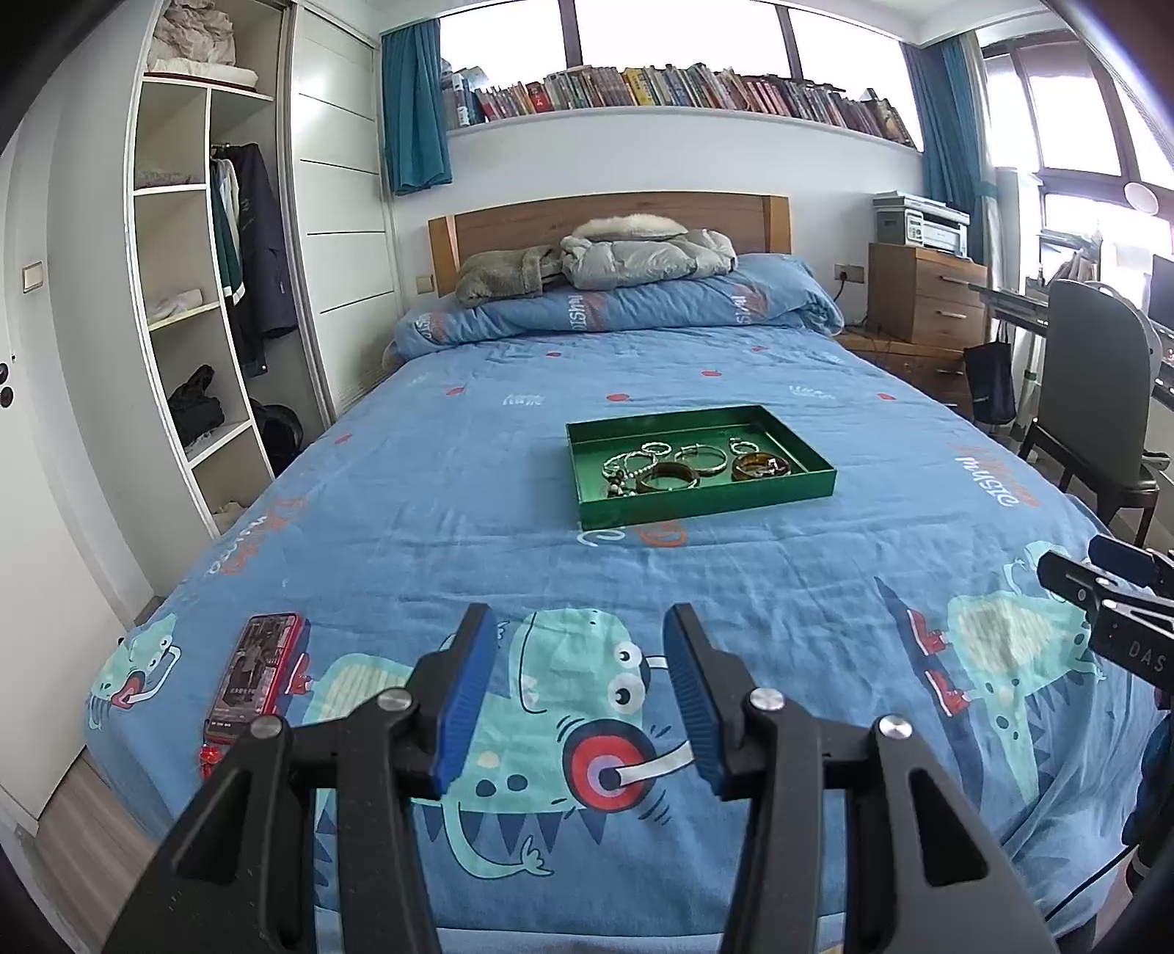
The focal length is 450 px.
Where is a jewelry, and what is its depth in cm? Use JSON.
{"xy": [670, 468], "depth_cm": 54.3}
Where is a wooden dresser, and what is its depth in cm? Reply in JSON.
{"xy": [935, 369], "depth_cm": 146.6}
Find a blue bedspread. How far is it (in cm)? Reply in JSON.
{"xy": [894, 594], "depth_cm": 32.6}
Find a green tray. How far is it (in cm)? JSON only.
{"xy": [593, 442], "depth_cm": 64.2}
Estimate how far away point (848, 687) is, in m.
0.27
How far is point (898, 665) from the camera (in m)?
0.27
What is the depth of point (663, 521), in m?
0.46
